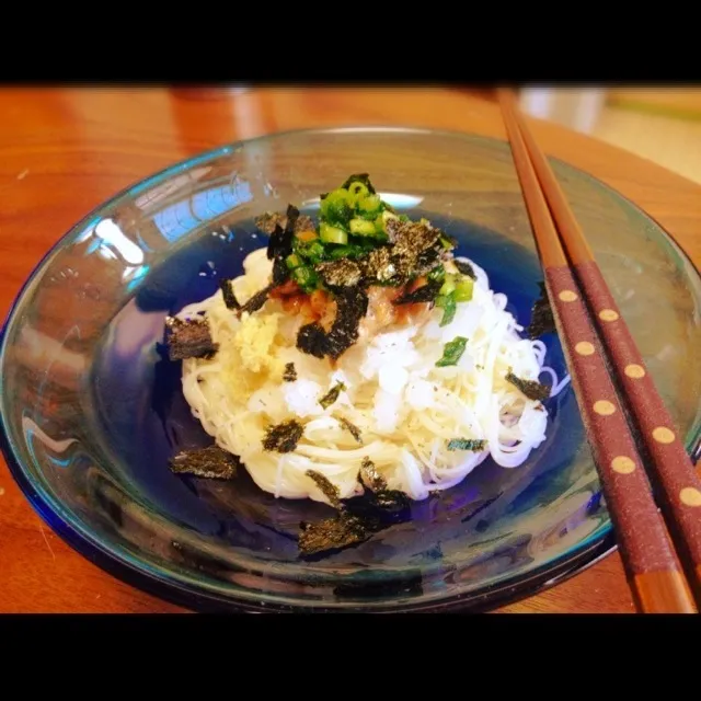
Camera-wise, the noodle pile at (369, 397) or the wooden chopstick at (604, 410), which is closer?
the wooden chopstick
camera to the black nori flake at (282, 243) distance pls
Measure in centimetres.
38.7 centimetres
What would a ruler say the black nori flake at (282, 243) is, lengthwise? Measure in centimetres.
2.9 centimetres
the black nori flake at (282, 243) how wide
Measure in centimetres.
0.8 centimetres
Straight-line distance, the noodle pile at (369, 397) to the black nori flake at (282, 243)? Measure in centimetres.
6.4 centimetres
